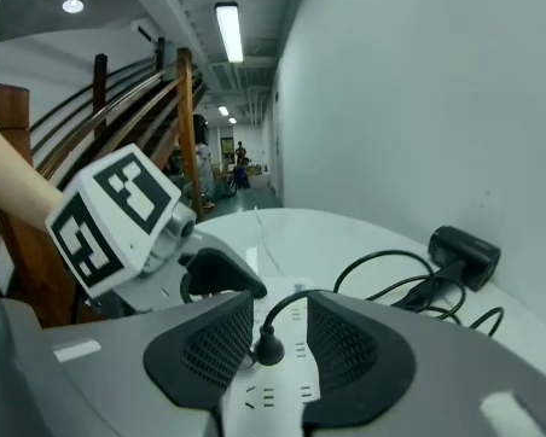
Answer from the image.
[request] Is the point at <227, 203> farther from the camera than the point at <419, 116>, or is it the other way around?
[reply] The point at <227, 203>.
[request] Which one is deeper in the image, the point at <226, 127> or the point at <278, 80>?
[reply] The point at <226, 127>.
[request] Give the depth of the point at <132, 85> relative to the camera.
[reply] 2.49 meters.
